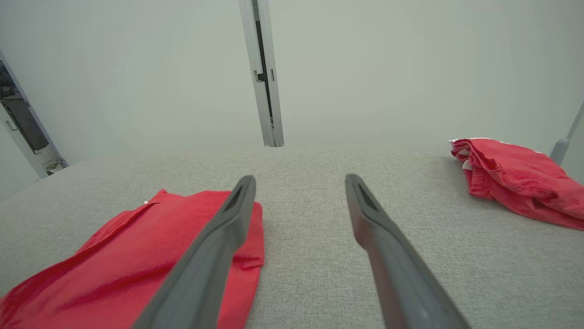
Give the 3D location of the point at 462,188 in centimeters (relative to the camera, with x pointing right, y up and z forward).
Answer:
(24.8, -3.5, 31.8)

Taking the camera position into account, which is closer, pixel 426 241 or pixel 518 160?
pixel 426 241

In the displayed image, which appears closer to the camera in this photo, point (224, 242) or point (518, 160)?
point (224, 242)

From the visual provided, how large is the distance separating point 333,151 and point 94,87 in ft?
3.12

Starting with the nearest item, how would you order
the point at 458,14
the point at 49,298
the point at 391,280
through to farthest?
the point at 391,280
the point at 49,298
the point at 458,14

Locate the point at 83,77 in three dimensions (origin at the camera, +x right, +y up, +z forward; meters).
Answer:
(-0.776, 0.325, 0.822)

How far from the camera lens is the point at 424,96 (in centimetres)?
69.5

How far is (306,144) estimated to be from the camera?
829 millimetres

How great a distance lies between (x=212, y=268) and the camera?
0.07 metres

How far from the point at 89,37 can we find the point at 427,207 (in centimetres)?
109.8

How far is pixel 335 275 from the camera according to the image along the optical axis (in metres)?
0.22

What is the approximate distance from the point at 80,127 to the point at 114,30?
0.47 metres

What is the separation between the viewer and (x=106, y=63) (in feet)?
2.58

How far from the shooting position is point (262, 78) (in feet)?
2.44

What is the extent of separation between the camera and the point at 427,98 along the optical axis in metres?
0.69

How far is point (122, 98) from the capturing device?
2.763 ft

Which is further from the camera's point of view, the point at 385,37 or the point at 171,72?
the point at 171,72

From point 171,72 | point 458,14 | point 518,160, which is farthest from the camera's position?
point 171,72

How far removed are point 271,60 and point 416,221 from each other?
62.7cm

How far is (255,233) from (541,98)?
939 mm

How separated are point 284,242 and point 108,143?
3.445 feet

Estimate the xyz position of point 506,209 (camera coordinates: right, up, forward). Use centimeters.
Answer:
(27.4, -5.7, 27.5)

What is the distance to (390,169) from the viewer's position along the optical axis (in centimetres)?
37.5
